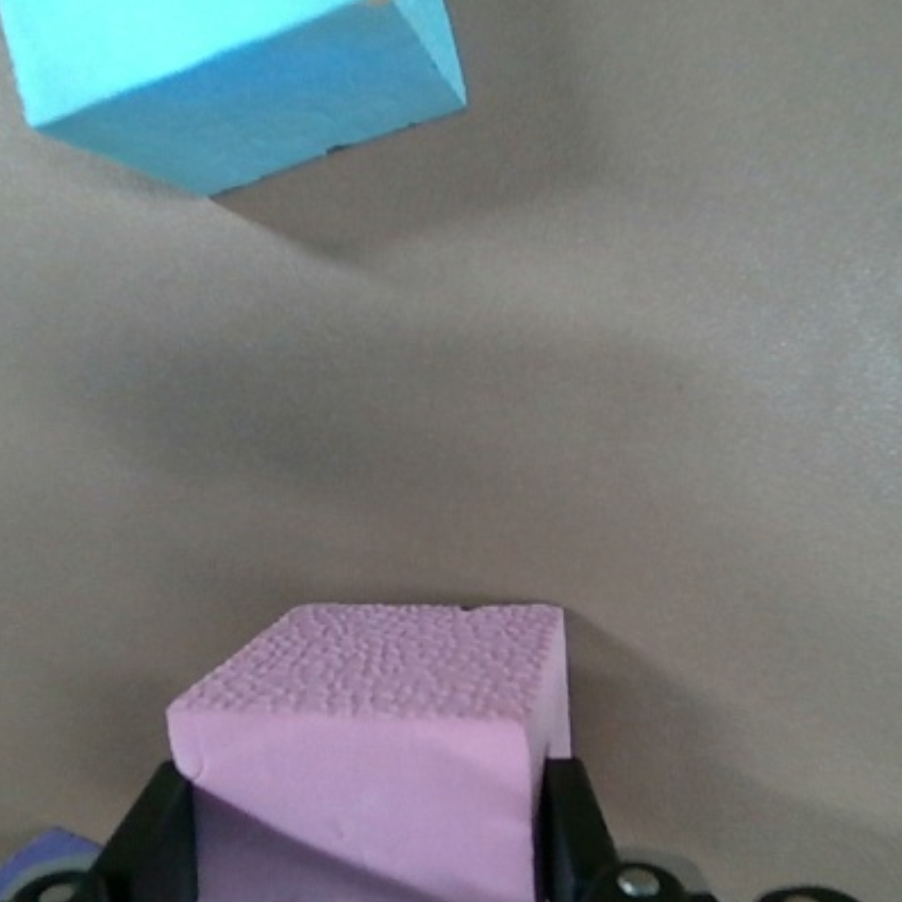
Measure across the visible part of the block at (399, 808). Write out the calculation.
Actual size ≈ 5.4 cm
Opposite edges: (198, 808), (535, 808)
Apparent size = 535 − 198 = 337 px
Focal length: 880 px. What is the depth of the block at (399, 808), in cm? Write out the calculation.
Depth = focal length × actual size / apparent size = 880 × 5.4 / 337 = 14.1 cm
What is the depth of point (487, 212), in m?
0.180
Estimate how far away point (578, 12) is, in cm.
17.1
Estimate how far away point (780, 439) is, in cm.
17.2
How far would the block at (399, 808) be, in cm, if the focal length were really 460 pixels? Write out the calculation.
Depth = focal length × actual size / apparent size = 460 × 5.4 / 337 = 7.4 cm
